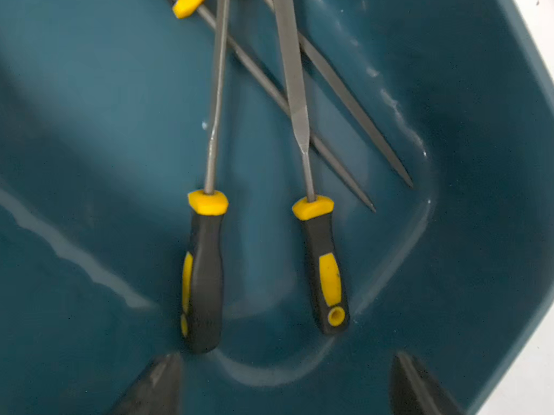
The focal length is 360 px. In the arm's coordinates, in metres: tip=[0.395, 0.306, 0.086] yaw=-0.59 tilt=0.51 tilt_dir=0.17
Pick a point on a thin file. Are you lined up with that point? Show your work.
Thin file: pixel (205, 259)
Spot straight below the gripper: (232, 276)
Error right in the image ≈ -0.013 m
Error up in the image ≈ 0.014 m
Image right, in the arm's axes = (cos(yaw), sin(yaw)) = (cos(-0.59), sin(-0.59)) = (0.831, -0.556)
Image up, in the arm's axes = (-sin(yaw), cos(yaw)) = (0.556, 0.831)
Move = error right × image right + error up × image up = -0.013 × (0.831, -0.556) + 0.014 × (0.556, 0.831) = (-0.003, 0.019) m
Target = tip + move = (0.395, 0.306) + (-0.003, 0.019) = (0.392, 0.325) m
Length of the move = √((-0.003)² + 0.019²) = 0.019 m
Lined up (within 0.02 m)? 0.019 < 0.02, so yes
